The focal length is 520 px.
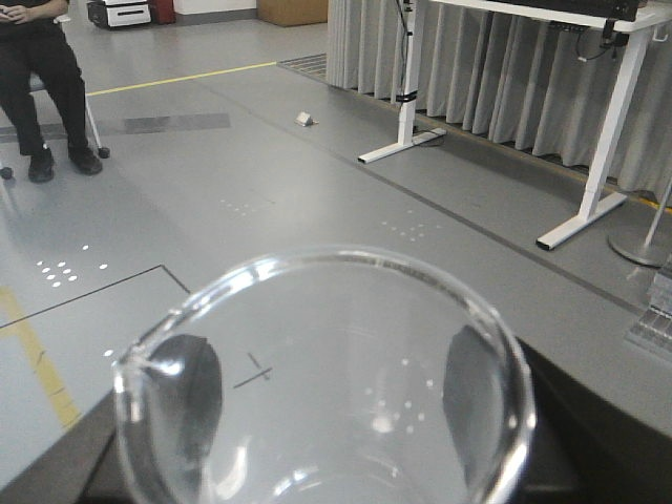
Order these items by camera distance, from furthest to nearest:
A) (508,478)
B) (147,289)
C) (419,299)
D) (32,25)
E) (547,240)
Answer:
(32,25) → (547,240) → (147,289) → (419,299) → (508,478)

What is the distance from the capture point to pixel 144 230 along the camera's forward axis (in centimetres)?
211.9

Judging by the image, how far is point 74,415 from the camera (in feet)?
4.433

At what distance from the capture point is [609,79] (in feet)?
7.798

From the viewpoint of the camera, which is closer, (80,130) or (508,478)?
(508,478)

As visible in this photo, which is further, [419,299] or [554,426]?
[419,299]

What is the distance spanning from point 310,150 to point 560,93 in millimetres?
1289

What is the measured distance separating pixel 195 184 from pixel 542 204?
1.614m

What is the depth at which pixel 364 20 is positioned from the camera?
11.092ft

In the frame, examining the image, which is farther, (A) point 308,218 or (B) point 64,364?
(A) point 308,218

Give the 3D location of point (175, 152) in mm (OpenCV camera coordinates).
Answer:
(-846, -435, 2772)

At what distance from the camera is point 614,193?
7.917ft

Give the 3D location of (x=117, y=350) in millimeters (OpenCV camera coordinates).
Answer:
(-644, 344, 1546)

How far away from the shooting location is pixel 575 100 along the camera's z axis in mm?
2505

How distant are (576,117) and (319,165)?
1.273m

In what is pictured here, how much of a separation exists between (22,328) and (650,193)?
260.9 centimetres

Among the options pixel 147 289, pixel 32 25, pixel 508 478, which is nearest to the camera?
pixel 508 478

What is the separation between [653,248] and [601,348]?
2.267 ft

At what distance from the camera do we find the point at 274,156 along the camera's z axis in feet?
9.057

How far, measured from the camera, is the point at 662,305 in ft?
5.626

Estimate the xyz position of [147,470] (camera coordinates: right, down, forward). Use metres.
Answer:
(-0.029, 0.037, 0.082)

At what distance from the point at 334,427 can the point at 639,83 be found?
264.4cm

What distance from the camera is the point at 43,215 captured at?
219.4 centimetres
